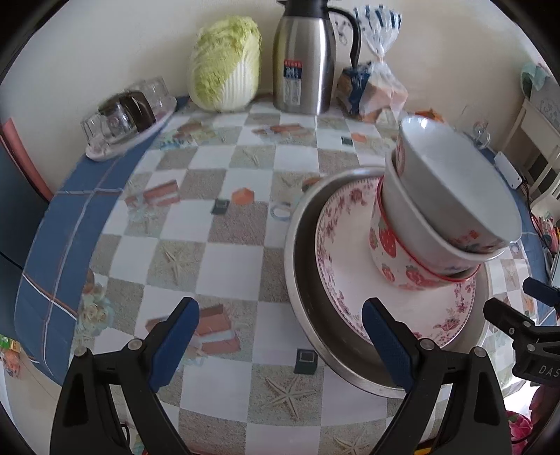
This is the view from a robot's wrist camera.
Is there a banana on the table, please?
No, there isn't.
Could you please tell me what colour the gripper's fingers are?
The gripper's fingers are black.
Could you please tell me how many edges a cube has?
Twelve edges.
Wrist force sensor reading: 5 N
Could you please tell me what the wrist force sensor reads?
The wrist force sensor reads 5 N.
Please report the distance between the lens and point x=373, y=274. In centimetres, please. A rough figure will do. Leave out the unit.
18
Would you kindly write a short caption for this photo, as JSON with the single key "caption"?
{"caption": "A robot gripper above a table with a patterned cloth, stacked bowls and a leafy vegetable"}
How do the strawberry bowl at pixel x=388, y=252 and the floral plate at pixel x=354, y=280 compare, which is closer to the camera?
strawberry bowl
